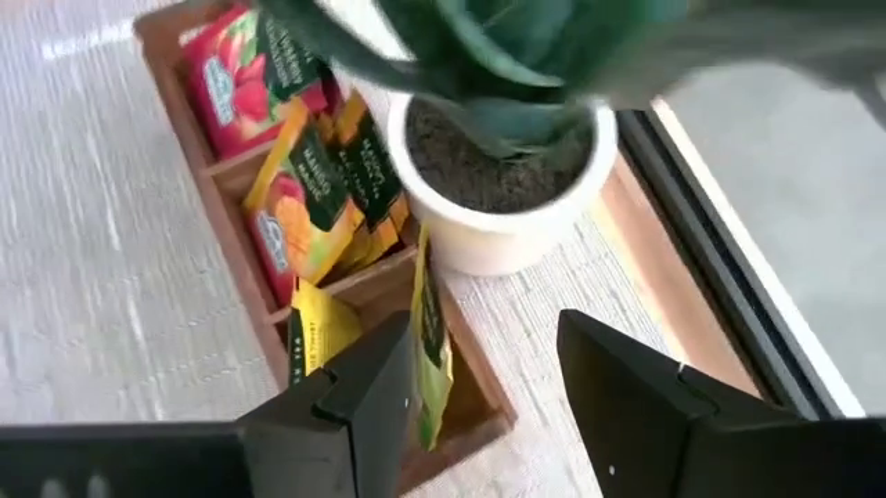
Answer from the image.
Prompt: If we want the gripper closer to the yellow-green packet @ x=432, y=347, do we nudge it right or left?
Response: Left.

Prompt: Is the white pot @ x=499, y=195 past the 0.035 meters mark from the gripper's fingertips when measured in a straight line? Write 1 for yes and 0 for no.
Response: 1

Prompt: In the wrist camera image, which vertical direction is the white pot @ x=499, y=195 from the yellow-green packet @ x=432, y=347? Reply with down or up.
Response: Up.

